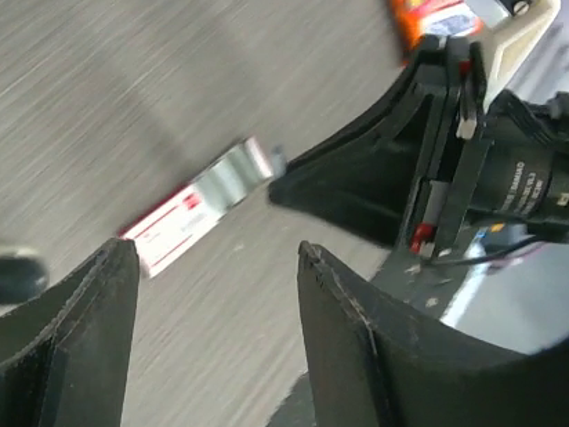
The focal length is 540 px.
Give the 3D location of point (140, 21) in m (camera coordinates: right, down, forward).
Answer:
(-0.108, -0.144, 0.392)

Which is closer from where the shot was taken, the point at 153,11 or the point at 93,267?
the point at 93,267

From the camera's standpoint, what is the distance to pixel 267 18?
1.520 feet

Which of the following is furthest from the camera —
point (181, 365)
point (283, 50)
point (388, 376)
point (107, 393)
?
point (283, 50)

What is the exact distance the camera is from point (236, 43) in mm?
444

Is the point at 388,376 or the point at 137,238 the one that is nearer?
the point at 388,376

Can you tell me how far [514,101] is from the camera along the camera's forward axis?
25.8 centimetres

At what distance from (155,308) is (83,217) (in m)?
0.087

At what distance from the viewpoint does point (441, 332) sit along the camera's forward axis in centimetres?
8.8

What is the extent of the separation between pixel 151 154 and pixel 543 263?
554 millimetres

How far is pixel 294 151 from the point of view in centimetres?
48.1

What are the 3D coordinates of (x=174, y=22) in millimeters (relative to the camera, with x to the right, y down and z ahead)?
(-85, -148, 409)

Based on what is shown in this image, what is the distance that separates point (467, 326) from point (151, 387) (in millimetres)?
380

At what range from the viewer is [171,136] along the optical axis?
0.408 metres

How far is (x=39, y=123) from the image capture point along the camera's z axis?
0.347 m

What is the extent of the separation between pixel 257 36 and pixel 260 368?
28.0 centimetres

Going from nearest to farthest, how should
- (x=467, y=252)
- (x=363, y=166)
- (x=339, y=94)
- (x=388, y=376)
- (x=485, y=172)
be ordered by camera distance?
(x=388, y=376), (x=485, y=172), (x=363, y=166), (x=339, y=94), (x=467, y=252)

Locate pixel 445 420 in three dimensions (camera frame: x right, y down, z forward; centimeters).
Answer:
(1.6, 2.1, 5.7)

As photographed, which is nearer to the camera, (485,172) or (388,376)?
(388,376)

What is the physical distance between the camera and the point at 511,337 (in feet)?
2.243

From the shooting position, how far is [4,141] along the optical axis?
0.334 meters

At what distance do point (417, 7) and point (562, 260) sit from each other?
0.415 meters
